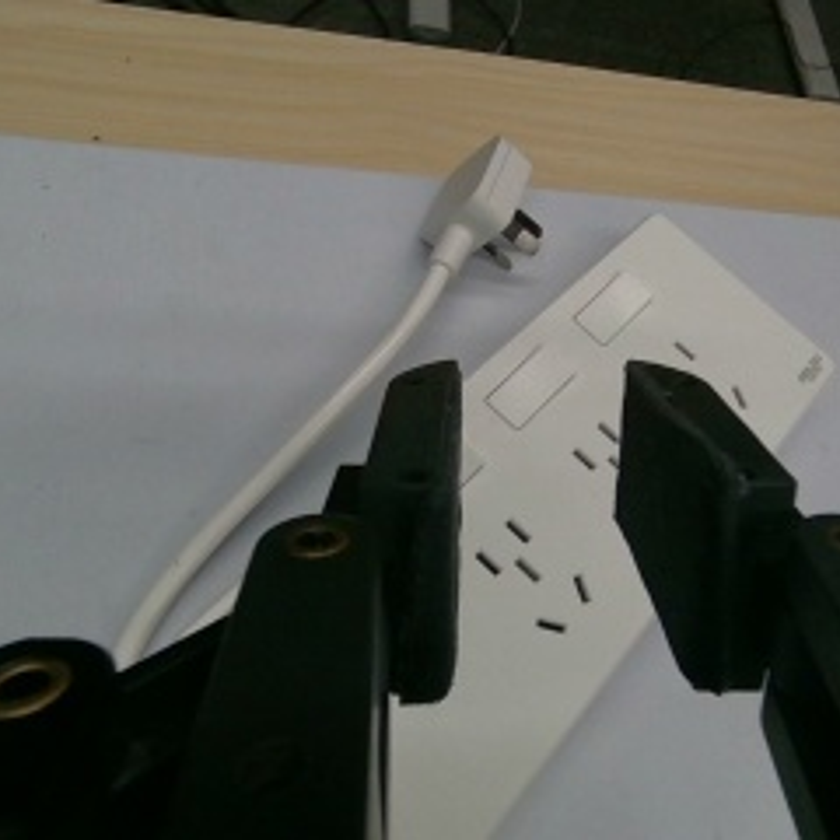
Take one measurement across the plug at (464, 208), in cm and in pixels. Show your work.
Actual size ≈ 3.4 cm
Endpoints: (428, 214), (522, 199)
Apparent size = √((522 - 428)² + (214 - 199)²) = 95 px
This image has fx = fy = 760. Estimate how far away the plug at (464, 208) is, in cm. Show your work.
Distance = focal length × actual size / apparent size = 760 × 3.4 / 95 = 27.2 cm
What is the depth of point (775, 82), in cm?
134.5
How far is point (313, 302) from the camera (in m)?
0.254
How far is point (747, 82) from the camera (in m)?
1.326
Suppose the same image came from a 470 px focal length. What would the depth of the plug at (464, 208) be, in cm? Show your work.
Distance = focal length × actual size / apparent size = 470 × 3.4 / 95 = 16.8 cm
